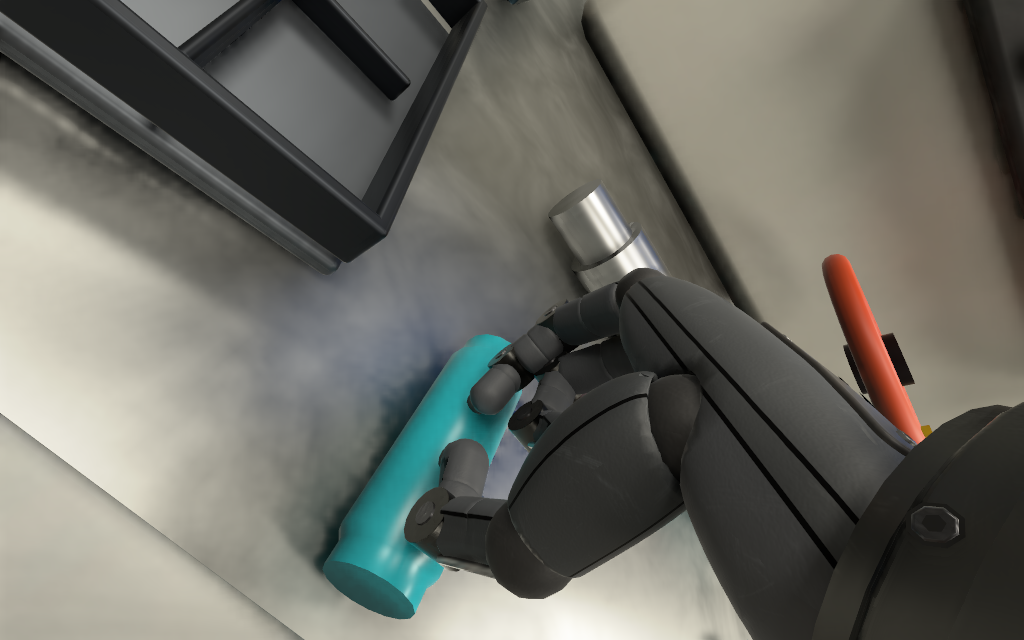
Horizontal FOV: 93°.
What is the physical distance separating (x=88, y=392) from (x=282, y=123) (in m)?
0.10

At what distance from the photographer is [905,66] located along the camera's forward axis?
0.41m

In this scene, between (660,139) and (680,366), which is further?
(660,139)

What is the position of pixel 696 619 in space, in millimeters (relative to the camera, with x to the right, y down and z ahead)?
(104, 169, 273)

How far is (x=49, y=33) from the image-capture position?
0.10 meters

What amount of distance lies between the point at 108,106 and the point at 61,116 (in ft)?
0.03

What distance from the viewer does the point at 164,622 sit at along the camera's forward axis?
0.284ft

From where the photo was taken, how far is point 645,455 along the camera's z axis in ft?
0.25

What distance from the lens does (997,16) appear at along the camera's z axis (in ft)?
1.16

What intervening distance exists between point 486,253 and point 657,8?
1.161ft

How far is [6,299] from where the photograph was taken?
0.10 meters

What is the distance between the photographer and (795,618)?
0.05 m

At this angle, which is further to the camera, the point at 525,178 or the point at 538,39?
the point at 538,39

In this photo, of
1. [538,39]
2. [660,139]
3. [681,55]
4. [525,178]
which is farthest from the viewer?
[660,139]

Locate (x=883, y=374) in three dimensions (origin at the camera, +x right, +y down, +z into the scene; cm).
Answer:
(25.2, 3.7, 32.7)

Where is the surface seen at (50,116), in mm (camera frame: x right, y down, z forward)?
(-110, -49, 115)

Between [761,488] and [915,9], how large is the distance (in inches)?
20.13

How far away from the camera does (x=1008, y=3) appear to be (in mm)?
347

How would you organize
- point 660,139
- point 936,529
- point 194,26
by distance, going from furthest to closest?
point 660,139 → point 194,26 → point 936,529

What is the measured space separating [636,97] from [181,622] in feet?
1.72

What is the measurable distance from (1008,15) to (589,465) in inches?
19.83

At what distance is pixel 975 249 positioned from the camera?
1.533ft

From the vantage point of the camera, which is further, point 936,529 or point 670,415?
point 670,415
